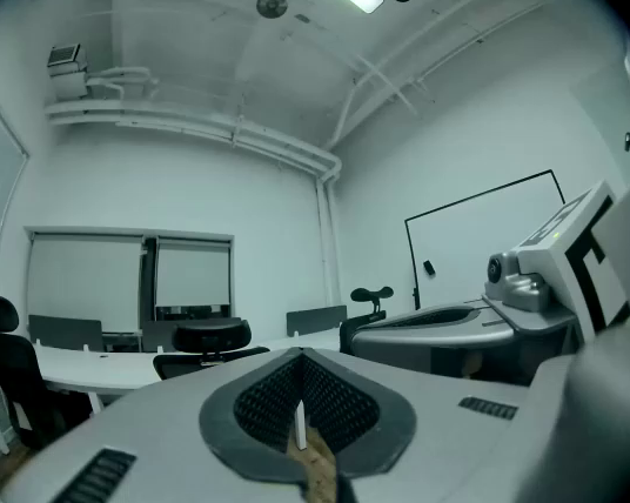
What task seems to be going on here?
It isn't clear, but the gripper seems to be handling something in an office-like room.

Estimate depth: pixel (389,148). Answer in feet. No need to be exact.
6

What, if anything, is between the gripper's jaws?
A thin white strip and something brownish

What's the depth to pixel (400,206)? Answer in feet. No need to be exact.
6

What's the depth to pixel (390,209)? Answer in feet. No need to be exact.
6

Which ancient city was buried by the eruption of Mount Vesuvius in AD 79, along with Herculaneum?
Pompeii

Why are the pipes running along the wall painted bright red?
The pipes aren't red; they are white, like the wall.

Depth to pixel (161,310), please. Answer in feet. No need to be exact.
4

